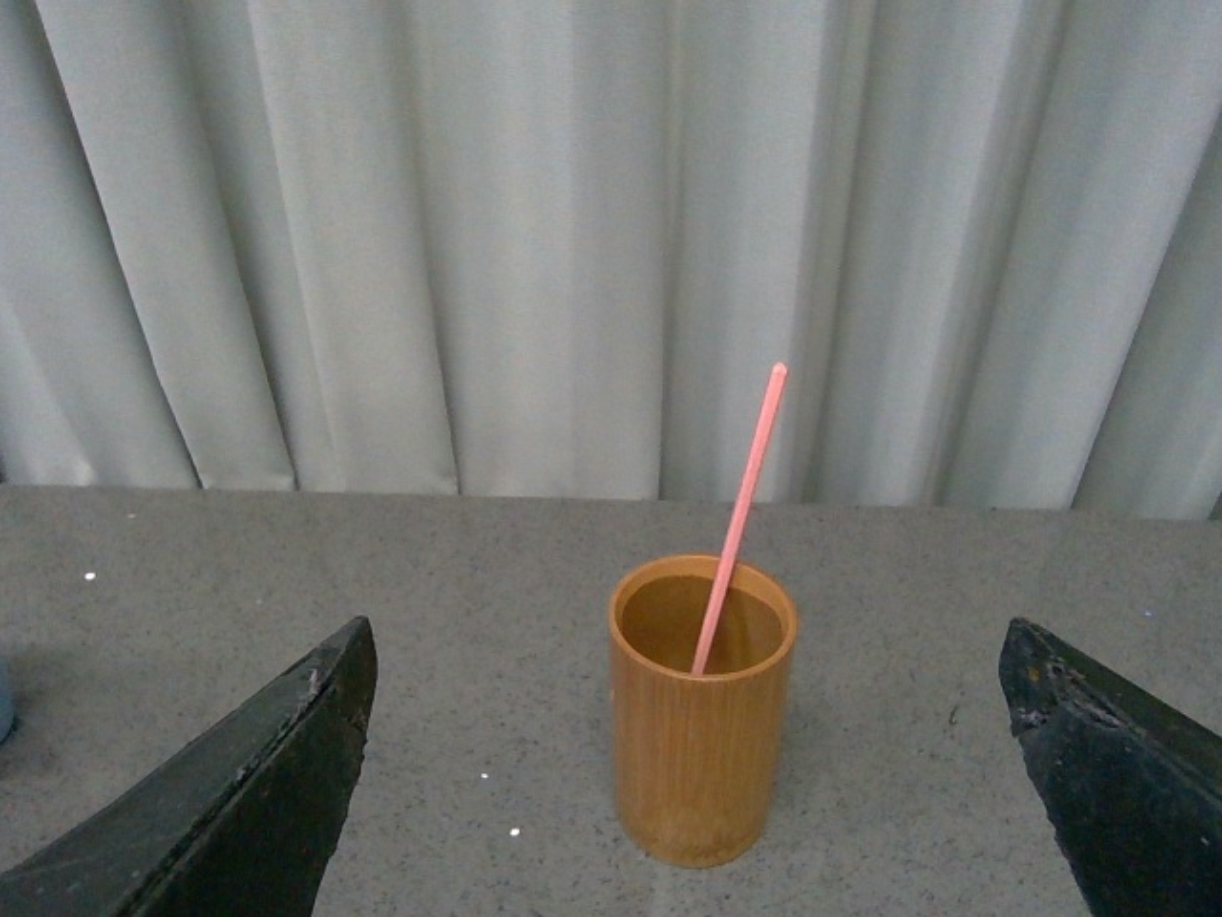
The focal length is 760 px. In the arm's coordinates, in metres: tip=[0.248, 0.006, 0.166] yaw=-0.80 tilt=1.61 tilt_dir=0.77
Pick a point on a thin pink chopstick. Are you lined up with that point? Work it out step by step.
Thin pink chopstick: at (774, 392)
Spot straight below the gripper: below the image
Gap right in the image ~ 0.064 m
Gap up in the image ~ 0.246 m
Image right, in the arm's axes = (cos(yaw), sin(yaw)) = (cos(-0.80), sin(-0.80)) = (0.697, -0.717)
Image up, in the arm's axes = (-sin(yaw), cos(yaw)) = (0.717, 0.697)
Move = gap right * image right + gap up * image up = 0.064 * (0.697, -0.717) + 0.246 * (0.717, 0.697) = (0.221, 0.126) m
Target = tip + move = (0.248, 0.006) + (0.221, 0.126) = (0.469, 0.132) m
Distance to move = sqrt(0.221**2 + 0.126**2) = 0.254 m
Lined up (within 0.02 m)? 0.254 >= 0.02, so no
